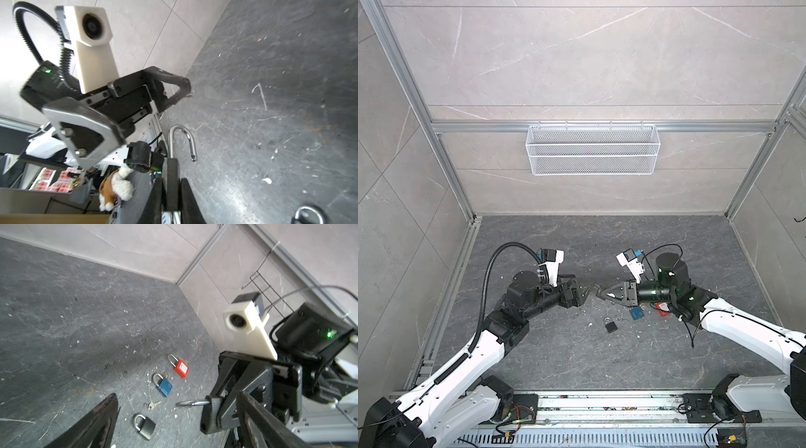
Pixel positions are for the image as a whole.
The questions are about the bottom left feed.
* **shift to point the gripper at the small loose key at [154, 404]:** 0.06 m to the left; 0.22 m down
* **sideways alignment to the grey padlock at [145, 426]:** 0.07 m to the left
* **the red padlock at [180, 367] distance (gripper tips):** 0.34 m
